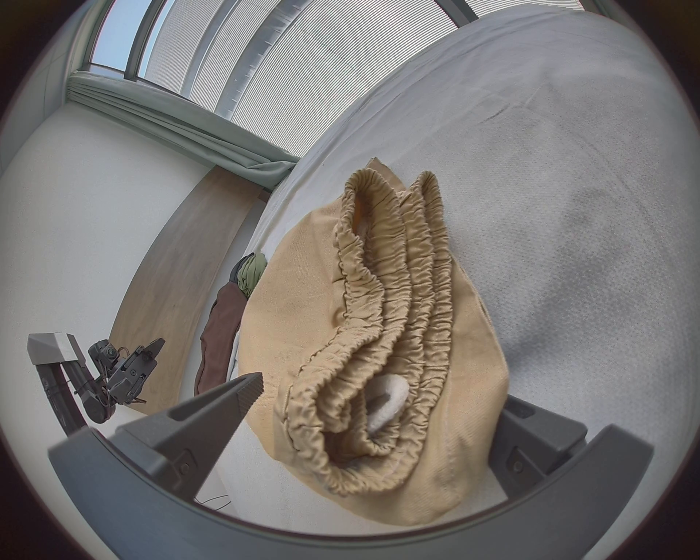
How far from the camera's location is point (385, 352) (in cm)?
7.0

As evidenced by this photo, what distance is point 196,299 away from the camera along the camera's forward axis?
0.760 m

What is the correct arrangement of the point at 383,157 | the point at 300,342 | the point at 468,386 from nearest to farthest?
the point at 468,386, the point at 300,342, the point at 383,157

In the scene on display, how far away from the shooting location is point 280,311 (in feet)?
0.537

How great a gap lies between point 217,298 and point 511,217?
25.97 inches

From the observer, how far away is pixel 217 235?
36.44 inches

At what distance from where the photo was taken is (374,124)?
0.286 m

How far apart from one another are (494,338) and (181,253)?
1164mm

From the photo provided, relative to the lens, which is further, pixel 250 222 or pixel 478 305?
pixel 250 222

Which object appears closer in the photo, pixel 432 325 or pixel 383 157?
pixel 432 325

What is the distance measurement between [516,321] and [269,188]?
1.457 meters

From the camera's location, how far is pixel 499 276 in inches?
2.78

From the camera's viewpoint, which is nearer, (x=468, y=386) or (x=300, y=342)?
(x=468, y=386)

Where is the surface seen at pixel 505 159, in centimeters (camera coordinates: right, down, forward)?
(9.4, -7.3, 8.1)

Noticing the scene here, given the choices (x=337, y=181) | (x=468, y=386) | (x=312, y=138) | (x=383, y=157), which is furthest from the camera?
(x=312, y=138)

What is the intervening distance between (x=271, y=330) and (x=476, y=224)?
170 mm

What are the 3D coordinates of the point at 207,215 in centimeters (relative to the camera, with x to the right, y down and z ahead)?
(-83.0, -38.0, 90.9)

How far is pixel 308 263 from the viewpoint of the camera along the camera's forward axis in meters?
0.162

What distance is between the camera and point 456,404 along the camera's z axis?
2.52 inches

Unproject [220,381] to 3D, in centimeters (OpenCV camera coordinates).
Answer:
(-28.6, 22.3, 33.7)

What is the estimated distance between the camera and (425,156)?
0.141 metres

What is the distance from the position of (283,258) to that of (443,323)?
15.5 cm

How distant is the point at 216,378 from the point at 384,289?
0.465 meters
